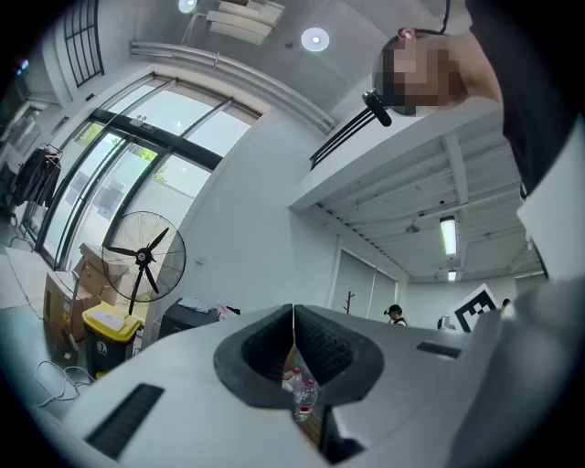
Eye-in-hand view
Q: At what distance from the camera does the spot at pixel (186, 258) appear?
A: Around 5.1 feet
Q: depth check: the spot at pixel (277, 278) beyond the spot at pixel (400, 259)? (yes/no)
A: No
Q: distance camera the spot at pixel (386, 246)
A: Around 11.0 feet
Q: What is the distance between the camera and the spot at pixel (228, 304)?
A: Around 5.6 feet
